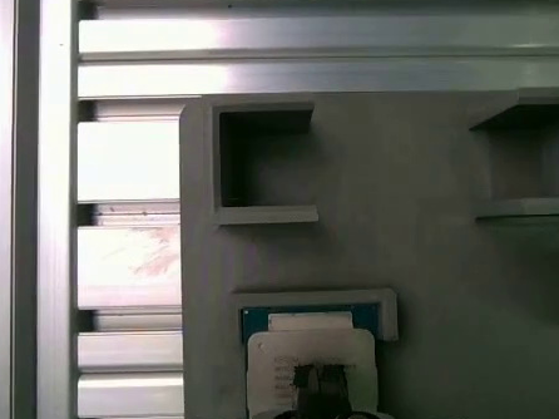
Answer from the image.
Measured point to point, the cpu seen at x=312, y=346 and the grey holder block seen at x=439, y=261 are 5.7 cm apart.
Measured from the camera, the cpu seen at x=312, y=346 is 16.7 cm away.
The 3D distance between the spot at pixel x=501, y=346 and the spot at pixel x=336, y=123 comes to 10.2 cm.
